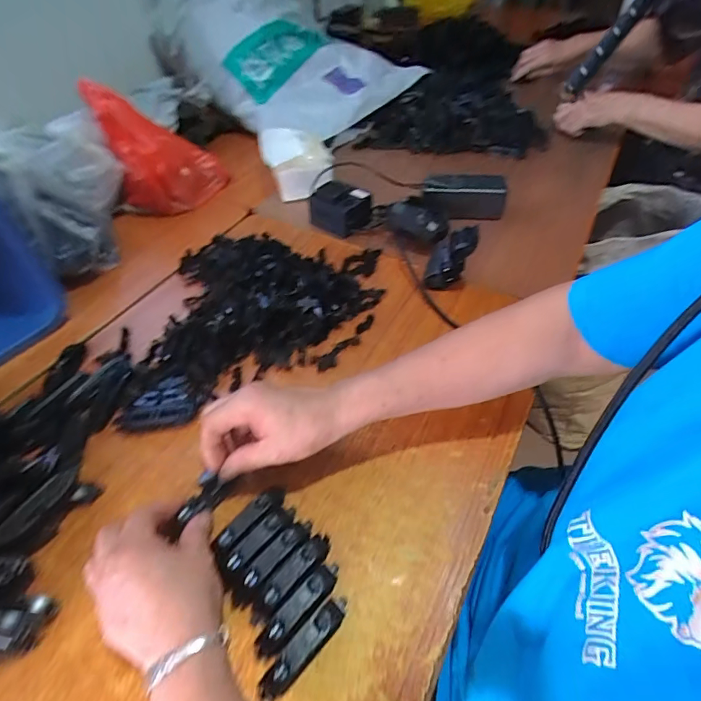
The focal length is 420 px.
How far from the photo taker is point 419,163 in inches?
31.65

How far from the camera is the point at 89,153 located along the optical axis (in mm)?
606

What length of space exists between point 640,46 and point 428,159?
3.120ft

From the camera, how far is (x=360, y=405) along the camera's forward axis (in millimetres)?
361

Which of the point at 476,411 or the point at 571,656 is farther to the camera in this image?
the point at 476,411

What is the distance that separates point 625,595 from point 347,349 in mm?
337

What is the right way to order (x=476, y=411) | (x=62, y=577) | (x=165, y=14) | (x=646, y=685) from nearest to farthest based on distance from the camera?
1. (x=646, y=685)
2. (x=62, y=577)
3. (x=476, y=411)
4. (x=165, y=14)

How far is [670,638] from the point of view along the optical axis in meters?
0.20

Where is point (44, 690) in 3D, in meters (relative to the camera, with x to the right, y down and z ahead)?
(-0.220, 0.245, 0.301)

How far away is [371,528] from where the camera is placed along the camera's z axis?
368 millimetres

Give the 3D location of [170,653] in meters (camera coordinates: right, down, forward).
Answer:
(-0.109, 0.184, 0.254)

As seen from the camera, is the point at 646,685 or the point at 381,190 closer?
the point at 646,685

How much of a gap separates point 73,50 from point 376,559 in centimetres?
137.1

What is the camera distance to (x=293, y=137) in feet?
2.39

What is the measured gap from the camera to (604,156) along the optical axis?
89.0 cm

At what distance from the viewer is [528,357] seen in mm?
365

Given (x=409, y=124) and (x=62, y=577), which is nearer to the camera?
(x=62, y=577)

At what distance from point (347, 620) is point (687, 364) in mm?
295

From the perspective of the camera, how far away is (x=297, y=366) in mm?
483

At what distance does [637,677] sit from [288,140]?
0.77 m

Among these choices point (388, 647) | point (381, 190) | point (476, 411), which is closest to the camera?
point (388, 647)

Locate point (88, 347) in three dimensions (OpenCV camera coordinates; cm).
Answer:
(-31.4, -0.3, 50.3)

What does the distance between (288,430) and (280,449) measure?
0.060ft
